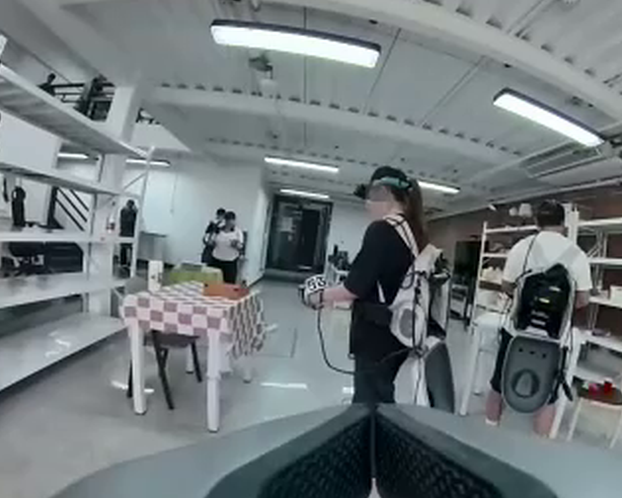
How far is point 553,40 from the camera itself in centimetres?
142.2

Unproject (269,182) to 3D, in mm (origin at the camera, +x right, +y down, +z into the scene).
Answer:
(-751, -1171, 5313)

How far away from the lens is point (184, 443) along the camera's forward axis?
4.857 feet

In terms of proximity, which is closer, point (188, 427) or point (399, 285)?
point (399, 285)

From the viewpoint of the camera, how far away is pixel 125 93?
114.85 inches

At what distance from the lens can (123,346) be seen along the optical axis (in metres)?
2.636

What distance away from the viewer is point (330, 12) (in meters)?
1.889

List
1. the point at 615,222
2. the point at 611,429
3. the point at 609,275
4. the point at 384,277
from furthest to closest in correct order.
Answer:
the point at 609,275, the point at 615,222, the point at 611,429, the point at 384,277

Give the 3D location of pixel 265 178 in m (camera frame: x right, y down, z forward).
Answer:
(-0.816, -1.231, 5.268)

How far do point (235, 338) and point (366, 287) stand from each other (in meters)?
1.046

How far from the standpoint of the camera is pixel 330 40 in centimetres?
173.1

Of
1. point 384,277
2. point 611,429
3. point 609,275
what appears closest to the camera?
point 384,277

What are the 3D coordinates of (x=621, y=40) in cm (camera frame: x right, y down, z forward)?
(200.7, -149.5, 109.4)

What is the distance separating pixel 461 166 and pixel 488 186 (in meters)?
0.612

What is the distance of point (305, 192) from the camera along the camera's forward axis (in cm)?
510.9

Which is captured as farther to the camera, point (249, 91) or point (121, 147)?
point (249, 91)

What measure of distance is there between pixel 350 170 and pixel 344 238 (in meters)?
1.172

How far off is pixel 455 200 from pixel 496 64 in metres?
2.962

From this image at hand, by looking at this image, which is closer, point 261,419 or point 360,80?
point 261,419

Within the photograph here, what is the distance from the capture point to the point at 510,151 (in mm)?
3443

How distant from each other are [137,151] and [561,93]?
4028 mm

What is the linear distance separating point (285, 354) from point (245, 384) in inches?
30.67

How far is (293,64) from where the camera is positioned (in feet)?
8.803
